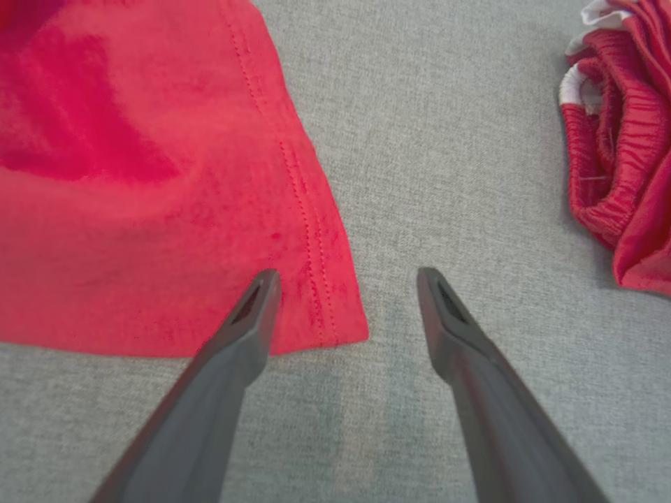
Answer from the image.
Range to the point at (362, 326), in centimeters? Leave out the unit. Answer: 12.5
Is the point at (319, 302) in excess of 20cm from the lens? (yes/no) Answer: No.
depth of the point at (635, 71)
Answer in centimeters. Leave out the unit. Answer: 14.9
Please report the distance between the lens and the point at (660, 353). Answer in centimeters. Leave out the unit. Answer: 15.8
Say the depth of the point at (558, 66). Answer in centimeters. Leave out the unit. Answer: 19.7
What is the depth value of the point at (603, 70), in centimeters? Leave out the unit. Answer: 16.4
